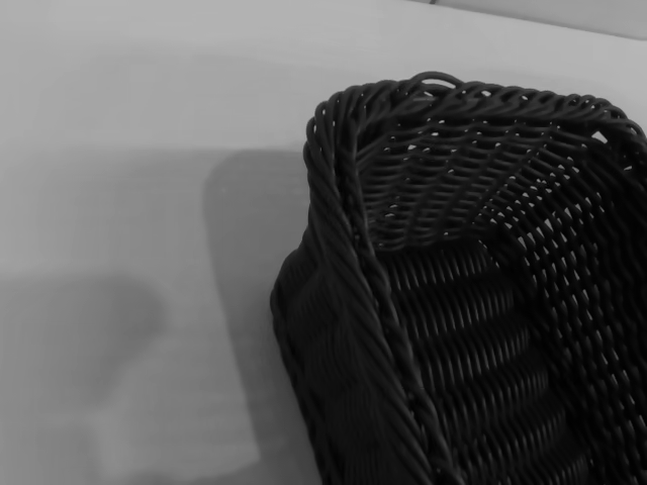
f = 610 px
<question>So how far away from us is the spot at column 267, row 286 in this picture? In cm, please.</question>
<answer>29.1</answer>
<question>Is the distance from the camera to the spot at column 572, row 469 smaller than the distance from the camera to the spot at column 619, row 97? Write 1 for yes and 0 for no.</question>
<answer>1</answer>
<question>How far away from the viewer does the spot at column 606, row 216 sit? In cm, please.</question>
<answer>30.8</answer>
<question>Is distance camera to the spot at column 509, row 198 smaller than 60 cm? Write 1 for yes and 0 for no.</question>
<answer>1</answer>
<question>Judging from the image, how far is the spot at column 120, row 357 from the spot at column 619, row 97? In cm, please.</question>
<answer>42.8</answer>
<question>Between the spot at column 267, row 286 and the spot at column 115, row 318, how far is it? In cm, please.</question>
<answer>7.0</answer>
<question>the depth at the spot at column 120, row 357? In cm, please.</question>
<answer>25.1</answer>
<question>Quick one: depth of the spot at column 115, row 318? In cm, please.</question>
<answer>25.7</answer>
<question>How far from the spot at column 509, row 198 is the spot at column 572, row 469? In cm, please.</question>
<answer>13.9</answer>
